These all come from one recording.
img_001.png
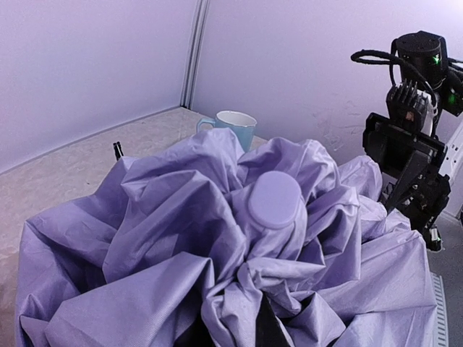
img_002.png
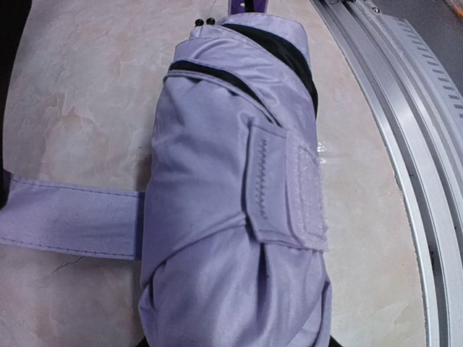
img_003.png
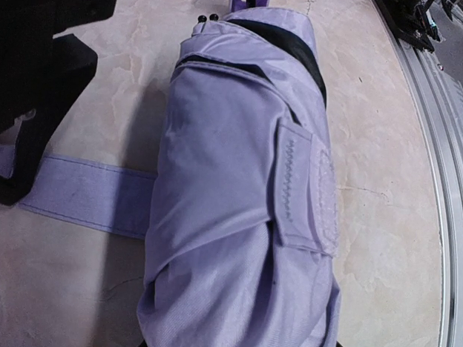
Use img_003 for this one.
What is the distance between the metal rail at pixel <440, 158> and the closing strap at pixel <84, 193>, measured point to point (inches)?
The metal rail at pixel <440, 158> and the closing strap at pixel <84, 193> are 9.6 inches apart.
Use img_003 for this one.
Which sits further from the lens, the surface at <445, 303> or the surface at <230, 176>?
Of the pair the surface at <230, 176> and the surface at <445, 303>, the one farther out is the surface at <445, 303>.
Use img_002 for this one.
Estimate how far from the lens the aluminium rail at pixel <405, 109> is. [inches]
The aluminium rail at pixel <405, 109> is at a depth of 6.1 inches.
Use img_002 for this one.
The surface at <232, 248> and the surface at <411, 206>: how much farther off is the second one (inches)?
How much farther the surface at <411, 206> is than the surface at <232, 248> from the camera: 2.6 inches.
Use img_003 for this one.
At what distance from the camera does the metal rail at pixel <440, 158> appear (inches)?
The metal rail at pixel <440, 158> sits 6.5 inches from the camera.
